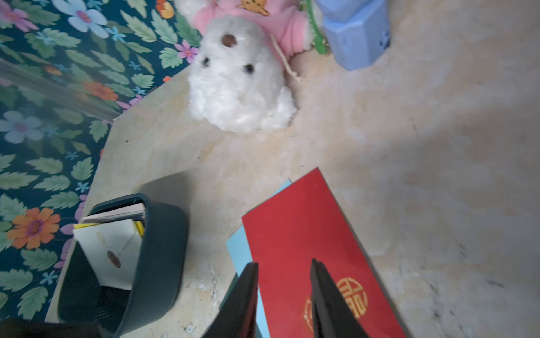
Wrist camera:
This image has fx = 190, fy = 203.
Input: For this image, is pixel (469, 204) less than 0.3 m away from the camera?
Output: Yes
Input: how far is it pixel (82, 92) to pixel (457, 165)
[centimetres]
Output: 93.9
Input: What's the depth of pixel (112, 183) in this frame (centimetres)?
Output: 53.0
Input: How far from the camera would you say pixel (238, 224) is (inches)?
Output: 9.7
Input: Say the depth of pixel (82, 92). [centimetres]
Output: 61.8
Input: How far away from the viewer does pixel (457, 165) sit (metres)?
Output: 0.148
